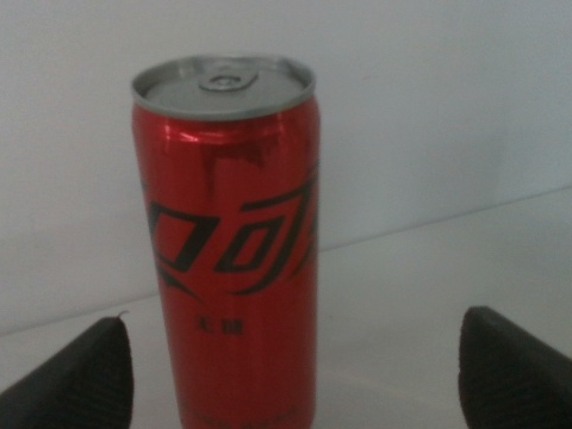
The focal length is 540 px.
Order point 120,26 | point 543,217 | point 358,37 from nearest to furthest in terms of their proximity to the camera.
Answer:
point 120,26
point 358,37
point 543,217

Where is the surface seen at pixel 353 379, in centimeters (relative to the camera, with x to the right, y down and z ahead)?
(3.2, 7.7, 25.3)

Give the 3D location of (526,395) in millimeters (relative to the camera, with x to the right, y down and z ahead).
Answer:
(40, 30, 91)

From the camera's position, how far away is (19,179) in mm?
250

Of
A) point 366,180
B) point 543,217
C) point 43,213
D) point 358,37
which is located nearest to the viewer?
point 43,213

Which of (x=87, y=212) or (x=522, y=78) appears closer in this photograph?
(x=87, y=212)

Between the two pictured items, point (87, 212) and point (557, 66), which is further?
point (557, 66)

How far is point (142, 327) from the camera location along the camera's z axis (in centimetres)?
27.9

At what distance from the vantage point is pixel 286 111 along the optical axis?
5.61 inches

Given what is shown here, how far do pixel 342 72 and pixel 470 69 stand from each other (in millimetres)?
89

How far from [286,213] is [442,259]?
209 millimetres

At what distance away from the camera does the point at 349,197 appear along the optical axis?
33.9 centimetres

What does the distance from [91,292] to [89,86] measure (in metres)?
0.115

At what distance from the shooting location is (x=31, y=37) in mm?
224

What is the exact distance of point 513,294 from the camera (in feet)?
1.018

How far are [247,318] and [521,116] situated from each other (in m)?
0.280

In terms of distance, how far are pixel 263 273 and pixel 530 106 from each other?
0.924 ft

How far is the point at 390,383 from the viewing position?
0.828 ft

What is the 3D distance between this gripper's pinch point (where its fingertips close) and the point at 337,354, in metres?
0.155

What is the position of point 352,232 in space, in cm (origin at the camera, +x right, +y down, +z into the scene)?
(4.4, 1.2, 35.6)

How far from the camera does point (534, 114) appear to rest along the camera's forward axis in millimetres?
370

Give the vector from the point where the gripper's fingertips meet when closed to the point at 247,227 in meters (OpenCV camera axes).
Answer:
(-0.013, -0.026, 0.030)

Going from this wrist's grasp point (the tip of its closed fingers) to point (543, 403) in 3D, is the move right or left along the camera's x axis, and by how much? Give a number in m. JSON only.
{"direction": "right", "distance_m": 0.038}

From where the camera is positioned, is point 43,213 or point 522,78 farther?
point 522,78

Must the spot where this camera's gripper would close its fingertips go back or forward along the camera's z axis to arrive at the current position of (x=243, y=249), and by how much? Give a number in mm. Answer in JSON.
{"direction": "forward", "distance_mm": 33}

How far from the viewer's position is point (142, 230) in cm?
29.0

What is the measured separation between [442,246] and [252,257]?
0.225 metres
